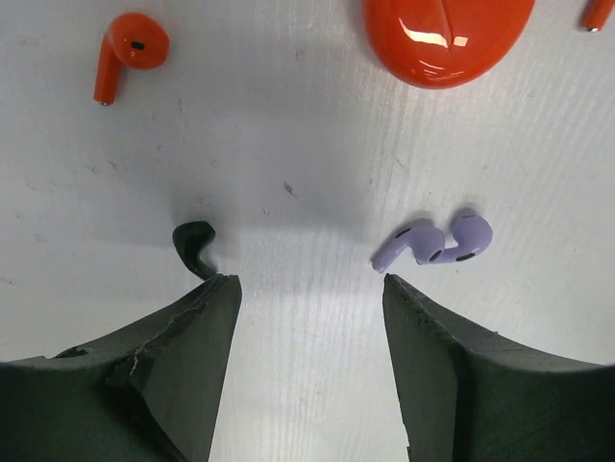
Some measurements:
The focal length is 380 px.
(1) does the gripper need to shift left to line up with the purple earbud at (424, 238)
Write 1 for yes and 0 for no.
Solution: 0
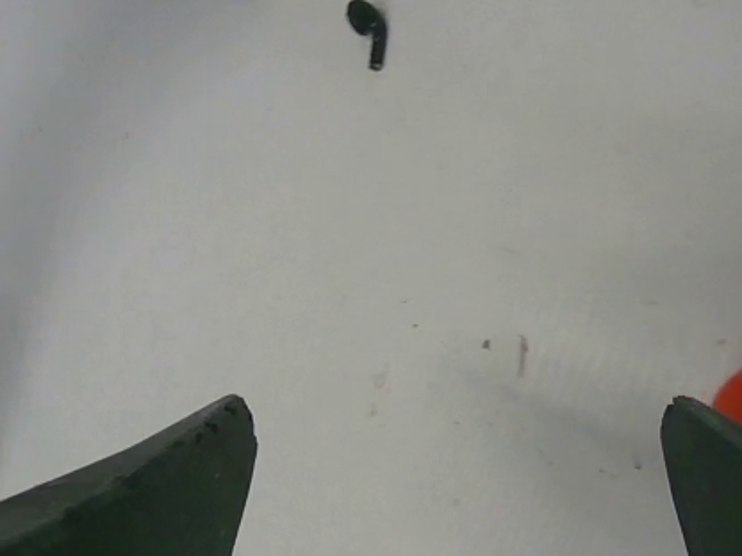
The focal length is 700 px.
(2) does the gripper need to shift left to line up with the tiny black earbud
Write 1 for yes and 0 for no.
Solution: 1
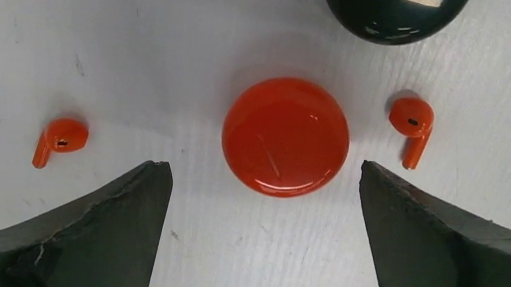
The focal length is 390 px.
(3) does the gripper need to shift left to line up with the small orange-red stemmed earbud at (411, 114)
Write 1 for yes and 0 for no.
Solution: 0
